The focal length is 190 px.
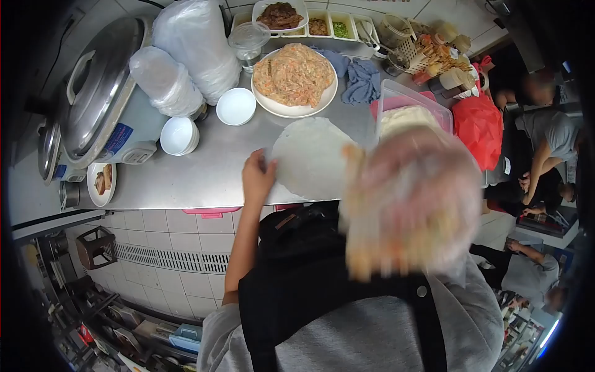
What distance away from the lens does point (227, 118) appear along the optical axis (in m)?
0.445

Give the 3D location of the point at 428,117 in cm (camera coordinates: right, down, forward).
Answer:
(38.9, -21.3, 46.3)

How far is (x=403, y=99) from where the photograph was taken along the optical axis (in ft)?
1.689

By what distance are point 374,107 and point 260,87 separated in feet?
1.089

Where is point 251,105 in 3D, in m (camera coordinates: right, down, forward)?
(-0.126, -0.205, 0.443)

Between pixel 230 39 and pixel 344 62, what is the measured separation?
0.335 meters

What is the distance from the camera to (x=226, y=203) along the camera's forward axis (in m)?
0.493

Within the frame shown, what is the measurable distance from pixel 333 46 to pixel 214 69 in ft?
1.198

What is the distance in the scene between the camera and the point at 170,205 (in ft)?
1.601

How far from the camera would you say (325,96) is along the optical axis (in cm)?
49.3

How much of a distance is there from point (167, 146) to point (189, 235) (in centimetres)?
112.9

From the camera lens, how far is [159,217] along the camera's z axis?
1.268 meters

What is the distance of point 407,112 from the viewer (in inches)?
18.59

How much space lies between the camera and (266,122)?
1.697ft

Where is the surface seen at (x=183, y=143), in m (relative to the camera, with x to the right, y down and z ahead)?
(-0.304, -0.109, 0.416)

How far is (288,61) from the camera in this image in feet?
1.263
